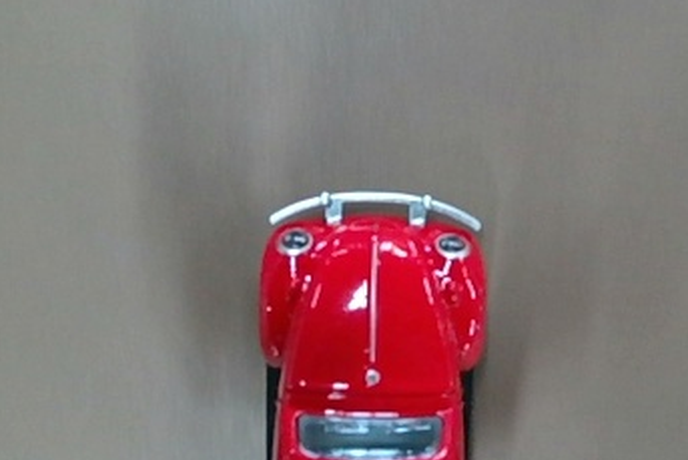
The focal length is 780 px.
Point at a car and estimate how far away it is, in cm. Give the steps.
Location: (374, 278)
Edges: (268, 444), (465, 445)
Size in pixels = sqrt((465 - 268)**2 + (445 - 444)**2) = 197 px
Physical size ~ 3.6 cm
Depth = focal length * physical size / size in pixels = 780 * 3.6 / 197 = 14.3 cm
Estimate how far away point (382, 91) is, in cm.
16.4
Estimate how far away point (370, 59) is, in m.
0.16
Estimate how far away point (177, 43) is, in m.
0.16
